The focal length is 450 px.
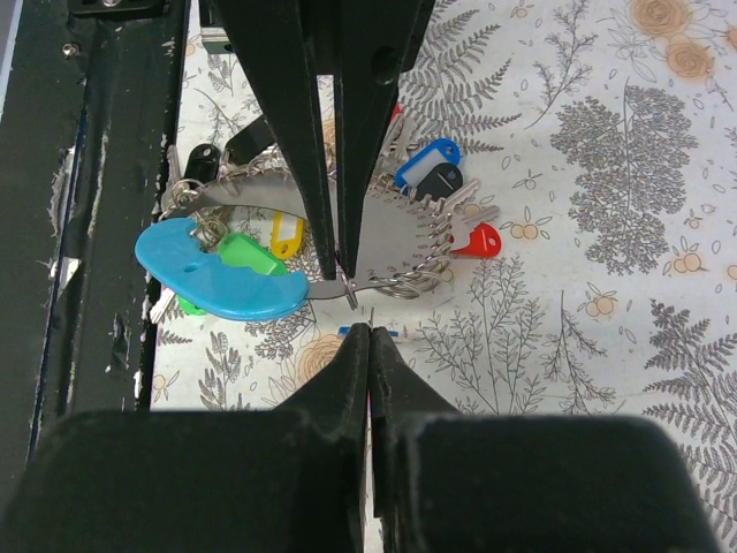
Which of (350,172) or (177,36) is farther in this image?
(177,36)

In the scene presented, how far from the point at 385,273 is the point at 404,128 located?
0.480 feet

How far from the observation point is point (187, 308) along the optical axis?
271 mm

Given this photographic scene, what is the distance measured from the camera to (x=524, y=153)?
287mm

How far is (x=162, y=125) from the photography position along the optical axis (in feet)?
1.008

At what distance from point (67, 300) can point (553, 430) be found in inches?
12.62

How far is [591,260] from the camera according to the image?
0.268 meters

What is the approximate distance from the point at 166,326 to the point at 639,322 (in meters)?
0.281

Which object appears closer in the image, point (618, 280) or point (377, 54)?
point (377, 54)

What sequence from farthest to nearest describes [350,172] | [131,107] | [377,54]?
[131,107] > [350,172] > [377,54]

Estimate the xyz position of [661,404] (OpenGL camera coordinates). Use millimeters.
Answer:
(160, -68, -247)

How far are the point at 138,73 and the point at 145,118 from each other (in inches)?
1.50

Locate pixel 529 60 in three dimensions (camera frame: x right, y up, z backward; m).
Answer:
(0.106, 0.150, -0.303)

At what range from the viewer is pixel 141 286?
0.920 ft

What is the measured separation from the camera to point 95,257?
287 millimetres

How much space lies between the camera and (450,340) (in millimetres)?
262

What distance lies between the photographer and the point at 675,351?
0.829 ft
